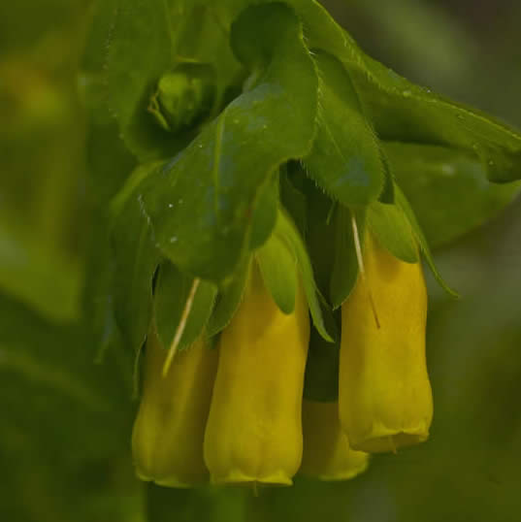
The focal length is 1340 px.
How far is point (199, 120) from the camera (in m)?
0.138
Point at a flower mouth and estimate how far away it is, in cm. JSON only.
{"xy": [390, 441], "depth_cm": 12.0}
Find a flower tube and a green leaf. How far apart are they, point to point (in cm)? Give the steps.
Flower tube: at (259, 392), depth ≈ 11.7 cm
Green leaf: at (238, 149), depth ≈ 11.1 cm
Difference in the image plane ≈ 2.1 cm
Depth difference = 11.7 − 11.1 = 0.6 cm
Straight-line distance = √(difference in the image plane² + depth difference²) = √(2.1² + 0.6²) = 2.2 cm
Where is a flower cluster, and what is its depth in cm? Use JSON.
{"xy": [266, 388], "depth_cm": 11.7}
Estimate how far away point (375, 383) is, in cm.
11.7
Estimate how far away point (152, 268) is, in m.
0.120
